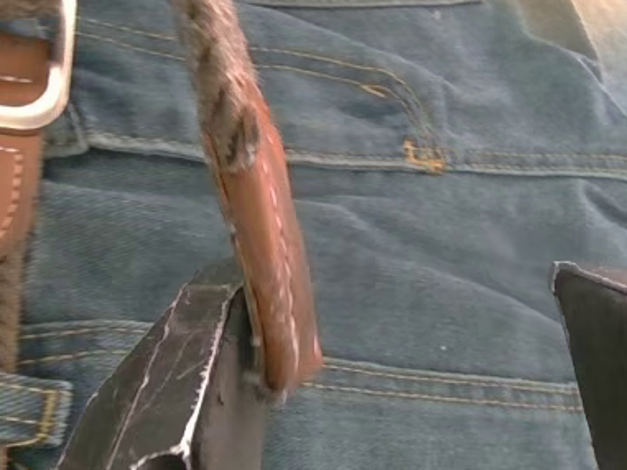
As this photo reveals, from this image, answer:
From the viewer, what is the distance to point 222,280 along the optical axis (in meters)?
0.081

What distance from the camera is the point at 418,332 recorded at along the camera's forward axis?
0.677 ft

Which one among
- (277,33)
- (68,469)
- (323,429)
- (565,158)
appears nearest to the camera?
(68,469)

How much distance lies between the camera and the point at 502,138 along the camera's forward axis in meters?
0.251

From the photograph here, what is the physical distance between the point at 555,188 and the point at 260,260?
208 mm

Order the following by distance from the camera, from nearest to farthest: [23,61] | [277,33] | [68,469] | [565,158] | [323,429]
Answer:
[68,469]
[23,61]
[323,429]
[277,33]
[565,158]

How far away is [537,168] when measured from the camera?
9.91 inches

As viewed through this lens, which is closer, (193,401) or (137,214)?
(193,401)

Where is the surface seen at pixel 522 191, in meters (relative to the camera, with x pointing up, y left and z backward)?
(0.017, -0.082, -0.245)

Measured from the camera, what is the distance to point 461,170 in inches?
9.32

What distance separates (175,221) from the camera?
178mm

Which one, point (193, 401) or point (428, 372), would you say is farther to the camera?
point (428, 372)

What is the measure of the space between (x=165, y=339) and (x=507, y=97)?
0.734ft

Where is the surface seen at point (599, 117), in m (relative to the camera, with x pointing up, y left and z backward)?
(0.051, -0.126, -0.270)

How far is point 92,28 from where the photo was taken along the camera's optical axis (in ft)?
0.601

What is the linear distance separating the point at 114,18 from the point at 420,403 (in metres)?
0.146

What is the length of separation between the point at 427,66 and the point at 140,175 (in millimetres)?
127

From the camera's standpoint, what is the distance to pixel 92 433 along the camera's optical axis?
0.064 meters

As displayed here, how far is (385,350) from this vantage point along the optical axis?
0.200m

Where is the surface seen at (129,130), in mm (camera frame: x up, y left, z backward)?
(28, 49, -178)

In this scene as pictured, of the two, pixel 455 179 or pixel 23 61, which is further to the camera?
pixel 455 179

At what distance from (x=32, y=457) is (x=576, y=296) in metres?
0.115

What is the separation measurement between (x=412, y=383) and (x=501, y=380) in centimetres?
3.6
